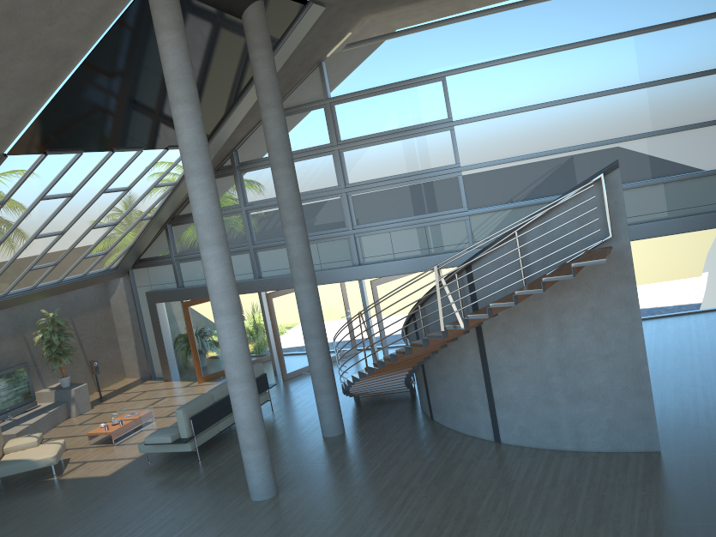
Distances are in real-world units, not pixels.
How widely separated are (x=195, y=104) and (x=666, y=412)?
25.2ft

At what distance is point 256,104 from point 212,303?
657cm

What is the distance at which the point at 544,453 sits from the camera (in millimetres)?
10035

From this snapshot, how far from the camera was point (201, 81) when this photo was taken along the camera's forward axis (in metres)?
12.8

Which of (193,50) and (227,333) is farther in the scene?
(193,50)

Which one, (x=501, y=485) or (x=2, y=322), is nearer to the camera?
(x=501, y=485)

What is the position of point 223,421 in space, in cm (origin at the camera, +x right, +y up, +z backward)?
(-232, -264, -1312)

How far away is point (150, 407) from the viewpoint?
49.6 feet

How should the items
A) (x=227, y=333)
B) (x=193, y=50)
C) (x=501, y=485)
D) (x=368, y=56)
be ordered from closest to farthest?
(x=501, y=485) < (x=227, y=333) < (x=193, y=50) < (x=368, y=56)

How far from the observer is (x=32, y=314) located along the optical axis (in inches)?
693

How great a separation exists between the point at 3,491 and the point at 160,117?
22.2 ft

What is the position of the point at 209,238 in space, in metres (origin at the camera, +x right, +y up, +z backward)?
(-1.92, 0.39, -9.82)

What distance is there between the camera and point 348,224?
626 inches

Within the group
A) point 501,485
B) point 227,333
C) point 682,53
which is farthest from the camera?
point 682,53

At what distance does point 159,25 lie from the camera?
31.3 ft

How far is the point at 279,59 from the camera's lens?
13859 millimetres

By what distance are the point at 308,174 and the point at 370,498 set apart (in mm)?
8247

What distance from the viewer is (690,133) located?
1390 centimetres

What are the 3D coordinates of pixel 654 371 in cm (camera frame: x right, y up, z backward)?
(493, -170, -1265)

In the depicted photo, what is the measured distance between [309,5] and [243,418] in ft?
23.0

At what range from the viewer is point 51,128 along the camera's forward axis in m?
11.0

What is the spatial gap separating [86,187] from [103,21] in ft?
14.8

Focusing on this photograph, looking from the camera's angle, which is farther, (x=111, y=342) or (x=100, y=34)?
(x=111, y=342)
